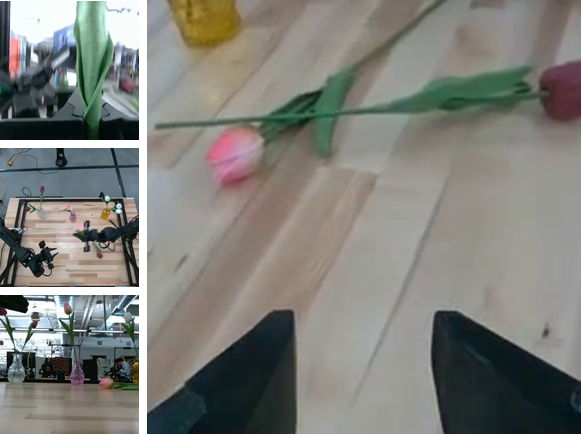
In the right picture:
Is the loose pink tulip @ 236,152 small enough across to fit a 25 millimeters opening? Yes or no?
no

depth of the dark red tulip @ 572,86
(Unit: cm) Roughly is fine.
I'd estimate 38 centimeters.

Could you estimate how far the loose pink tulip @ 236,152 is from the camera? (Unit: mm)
About 396 millimeters.

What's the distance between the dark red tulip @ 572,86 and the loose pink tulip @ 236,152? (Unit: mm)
About 225 millimeters.

